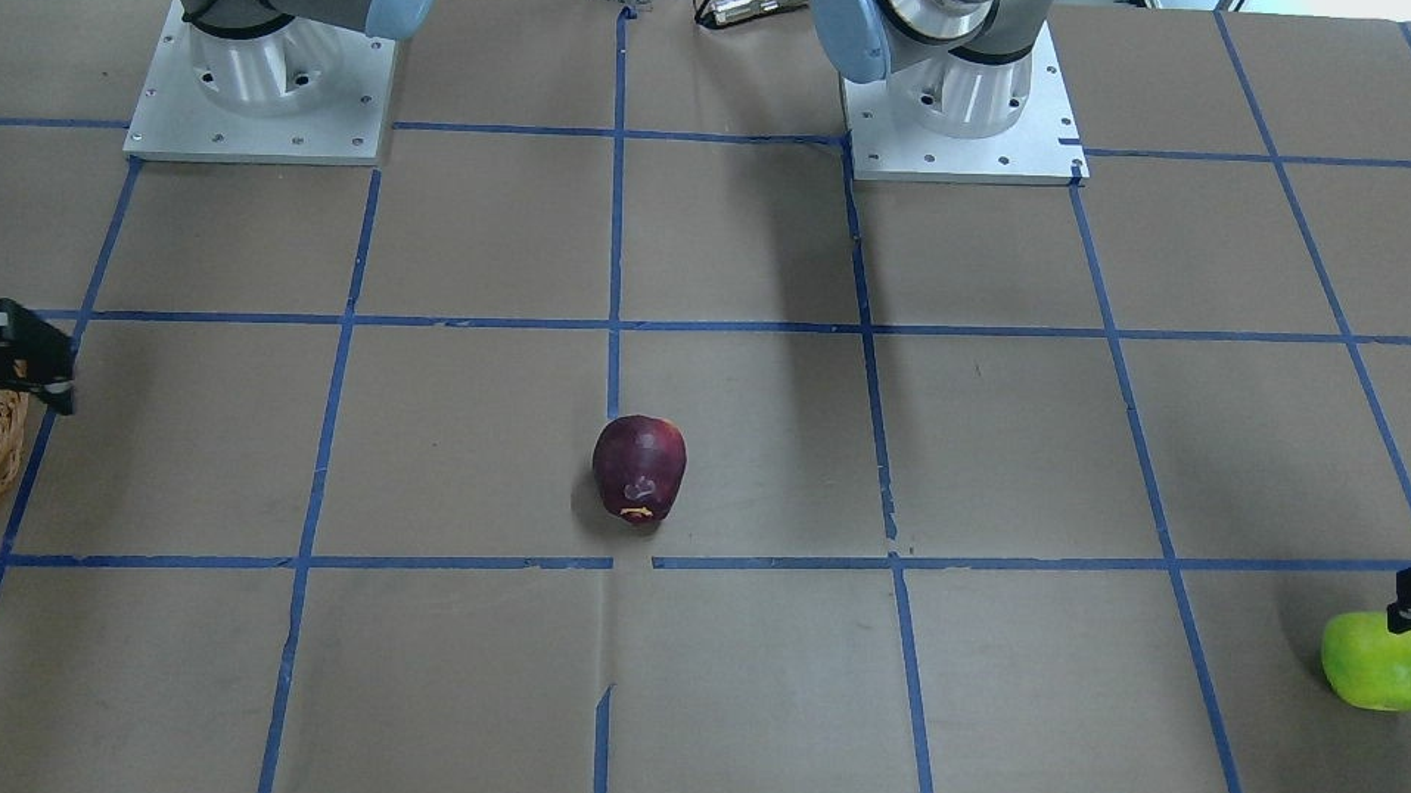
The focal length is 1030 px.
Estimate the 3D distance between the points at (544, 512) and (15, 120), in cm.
72.4
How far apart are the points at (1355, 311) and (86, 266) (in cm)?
124.3
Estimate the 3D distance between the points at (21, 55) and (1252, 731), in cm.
135.6
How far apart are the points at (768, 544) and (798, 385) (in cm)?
16.1
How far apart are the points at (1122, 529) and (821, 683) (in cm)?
30.4
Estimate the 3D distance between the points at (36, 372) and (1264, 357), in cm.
101.5
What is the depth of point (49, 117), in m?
1.07
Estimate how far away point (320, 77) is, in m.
1.07
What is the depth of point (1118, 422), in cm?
94.3
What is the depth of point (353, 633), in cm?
81.4
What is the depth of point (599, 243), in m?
1.02
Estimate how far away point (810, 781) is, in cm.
77.2
